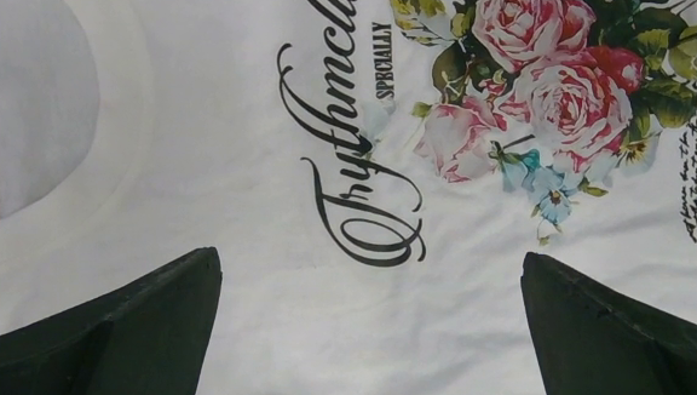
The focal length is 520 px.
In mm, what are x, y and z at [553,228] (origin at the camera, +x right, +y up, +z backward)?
(130, -20, -324)

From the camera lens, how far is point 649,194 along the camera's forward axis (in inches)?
12.97

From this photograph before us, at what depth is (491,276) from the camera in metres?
0.322

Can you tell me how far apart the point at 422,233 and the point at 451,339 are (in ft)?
0.234

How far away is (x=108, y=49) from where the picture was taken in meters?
0.275

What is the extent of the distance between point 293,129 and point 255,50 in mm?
46

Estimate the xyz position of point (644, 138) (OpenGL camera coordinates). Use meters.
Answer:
(0.187, 0.037, -0.318)

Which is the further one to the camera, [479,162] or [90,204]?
[479,162]

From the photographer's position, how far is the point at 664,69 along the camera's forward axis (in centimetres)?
32.0

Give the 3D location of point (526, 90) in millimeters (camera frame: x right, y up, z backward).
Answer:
(108, 65, -309)

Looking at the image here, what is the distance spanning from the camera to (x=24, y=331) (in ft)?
0.298

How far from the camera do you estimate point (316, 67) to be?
29.0 cm

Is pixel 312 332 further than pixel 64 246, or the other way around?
pixel 312 332

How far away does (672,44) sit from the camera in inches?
12.50

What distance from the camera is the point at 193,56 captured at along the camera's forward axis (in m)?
0.281

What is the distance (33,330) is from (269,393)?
0.782 feet

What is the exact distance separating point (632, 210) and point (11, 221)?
0.360 metres

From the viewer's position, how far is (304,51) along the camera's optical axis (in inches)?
11.33

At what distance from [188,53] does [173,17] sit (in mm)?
19

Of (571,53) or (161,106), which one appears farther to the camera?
(571,53)

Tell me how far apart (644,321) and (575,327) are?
0.020 meters
